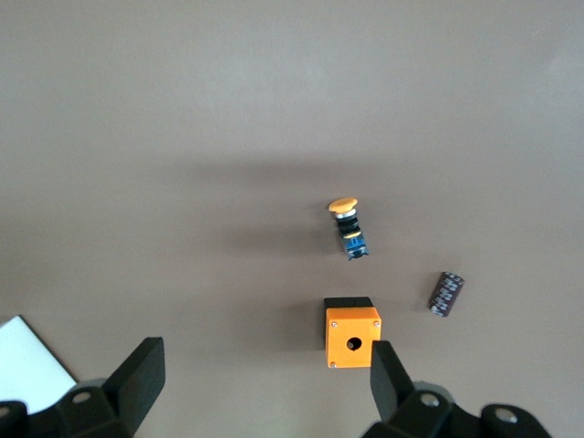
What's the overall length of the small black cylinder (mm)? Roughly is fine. 66 mm or so.
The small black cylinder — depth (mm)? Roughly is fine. It's about 515 mm away.
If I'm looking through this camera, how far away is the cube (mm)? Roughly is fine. Roughly 497 mm from the viewpoint.
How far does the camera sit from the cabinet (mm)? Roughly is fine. Around 499 mm.
